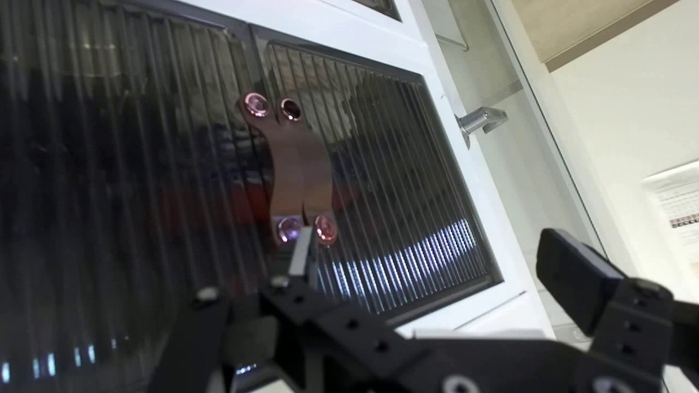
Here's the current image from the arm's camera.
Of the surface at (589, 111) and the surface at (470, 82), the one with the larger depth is the surface at (589, 111).
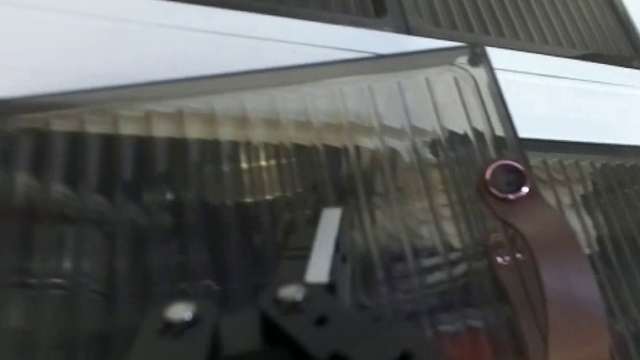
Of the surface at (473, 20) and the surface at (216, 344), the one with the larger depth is the surface at (473, 20).
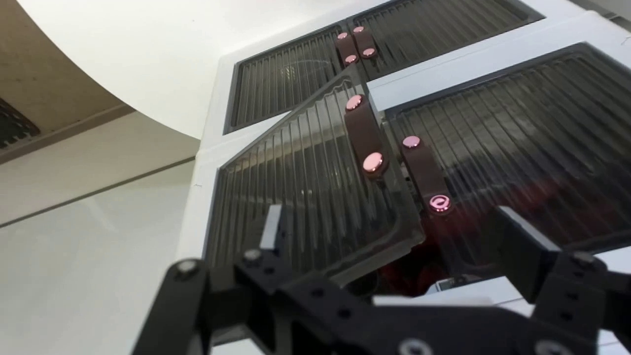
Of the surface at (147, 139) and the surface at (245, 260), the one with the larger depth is the surface at (147, 139).
